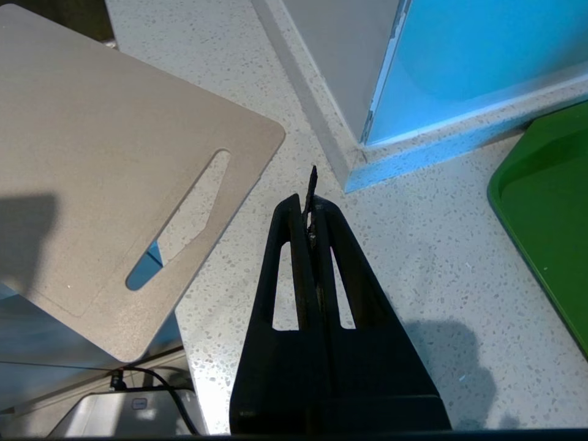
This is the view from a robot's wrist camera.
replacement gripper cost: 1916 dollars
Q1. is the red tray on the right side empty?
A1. it's green, not red, and the part in view looks empty

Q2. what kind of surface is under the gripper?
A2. a pale speckled countertop

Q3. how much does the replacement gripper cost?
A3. 1916 dollars

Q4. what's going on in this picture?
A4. a black gripper is pointing over a pale speckled counter, with a flat tan board with a slot on the left and part of a green tray on the right.

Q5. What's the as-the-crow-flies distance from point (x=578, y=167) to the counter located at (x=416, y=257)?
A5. ~182 millimetres

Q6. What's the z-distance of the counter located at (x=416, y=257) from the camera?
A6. ~348 millimetres

